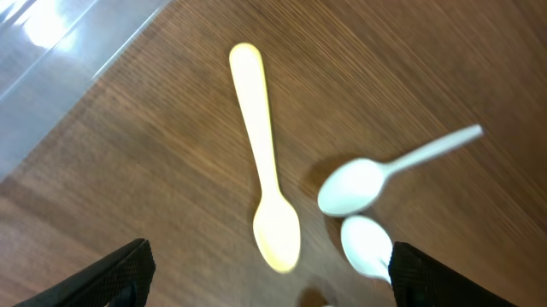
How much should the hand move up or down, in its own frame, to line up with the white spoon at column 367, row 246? The TCP, moving up or down in the end effector's frame to center on the white spoon at column 367, row 246, needs to go 3.2 inches down.
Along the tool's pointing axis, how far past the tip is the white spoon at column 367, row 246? That'd be 3.6 inches.
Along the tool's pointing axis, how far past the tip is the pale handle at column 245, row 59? That'd be 4.9 inches.
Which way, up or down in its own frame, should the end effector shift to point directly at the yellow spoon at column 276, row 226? To aim directly at the yellow spoon at column 276, row 226, the end effector must shift, in its own frame, down.
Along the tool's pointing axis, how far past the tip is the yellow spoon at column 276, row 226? That'd be 3.4 inches.
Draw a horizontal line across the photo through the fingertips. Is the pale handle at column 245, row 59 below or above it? The pale handle at column 245, row 59 appears above the fingertips in the photo.
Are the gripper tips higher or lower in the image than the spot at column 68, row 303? The gripper tips are higher in the image.
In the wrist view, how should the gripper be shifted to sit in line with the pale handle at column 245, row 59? 0.7 inches left and 2.0 inches up in the gripper's frame.
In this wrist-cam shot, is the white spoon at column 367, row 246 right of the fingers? Yes
